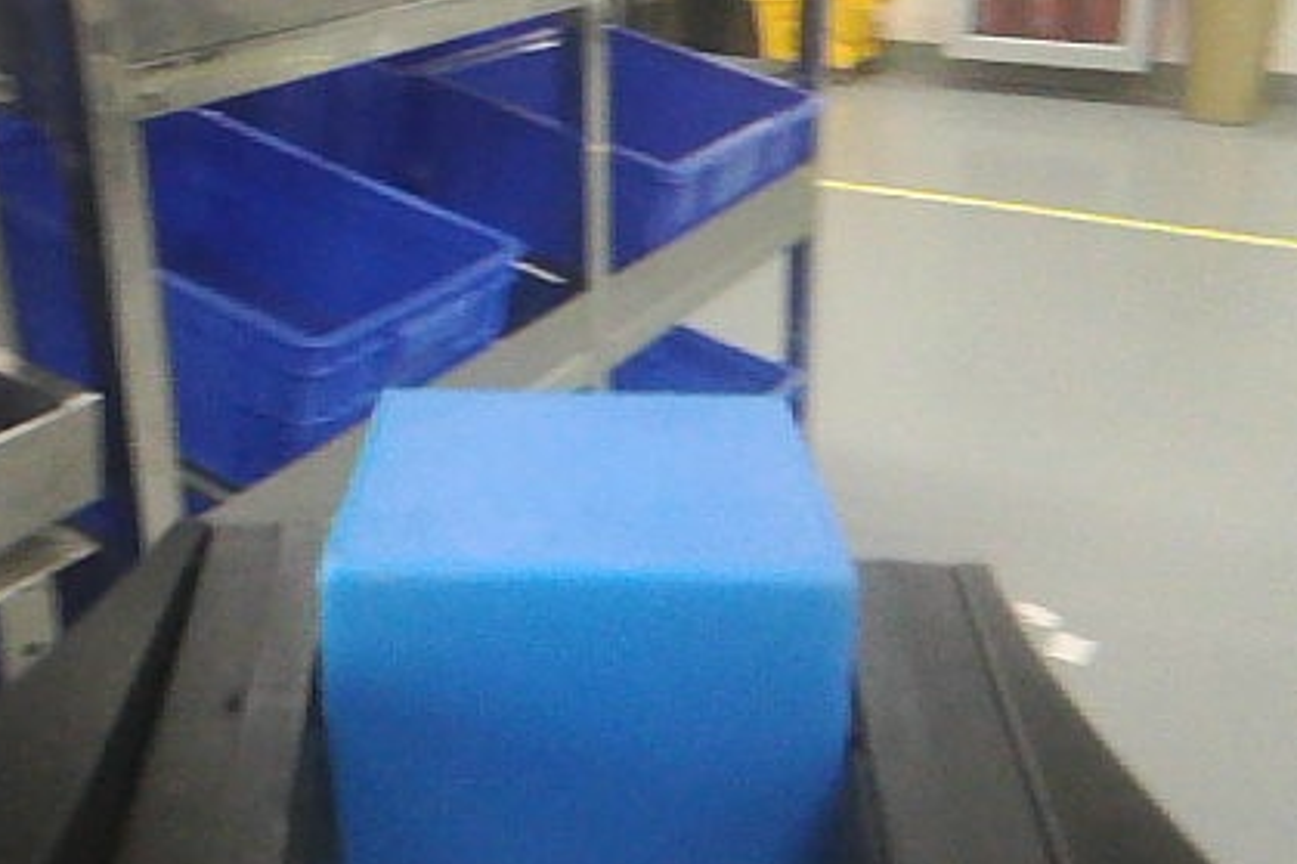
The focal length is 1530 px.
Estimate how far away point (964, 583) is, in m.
0.111
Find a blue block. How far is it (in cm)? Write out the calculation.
Pixel: (583, 707)
Edges: (326, 707), (849, 707)
Size in pixels = 849 - 326 = 523 px
True size ≈ 3.3 cm
Distance = focal length × true size / size in pixels = 1530 × 3.3 / 523 = 9.7 cm
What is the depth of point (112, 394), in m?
0.974
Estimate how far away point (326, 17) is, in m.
1.074
